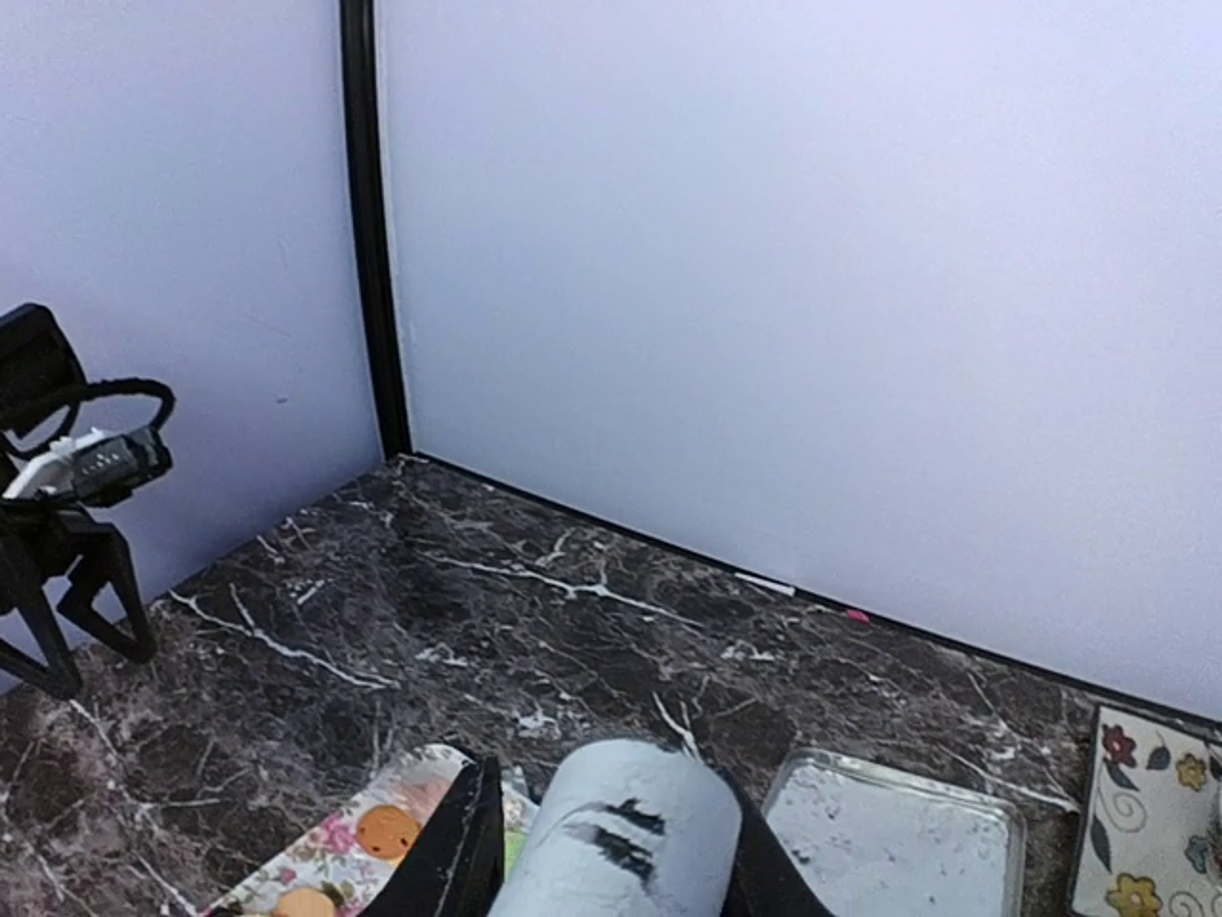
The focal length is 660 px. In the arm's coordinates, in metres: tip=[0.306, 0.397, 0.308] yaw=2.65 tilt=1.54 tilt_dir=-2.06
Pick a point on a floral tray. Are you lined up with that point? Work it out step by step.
Floral tray: at (346, 858)
Spot straight below the gripper: below the picture
Gap right in the picture ~ -0.153 m
Gap up in the picture ~ 0.127 m
Picture right, in the arm's axes = (cos(yaw), sin(yaw)) = (cos(2.65), sin(2.65)) = (-0.882, 0.472)
Picture up, in the arm's axes = (-sin(yaw), cos(yaw)) = (-0.472, -0.882)
Move = gap right * picture right + gap up * picture up = -0.153 * (-0.882, 0.472) + 0.127 * (-0.472, -0.882) = (0.075, -0.184) m
Goal = tip + move = (0.306, 0.397) + (0.075, -0.184) = (0.381, 0.213) m
Distance to move = sqrt(0.075**2 + (-0.184)**2) = 0.199 m
Lined up (within 0.02 m)? 0.199 >= 0.02, so no
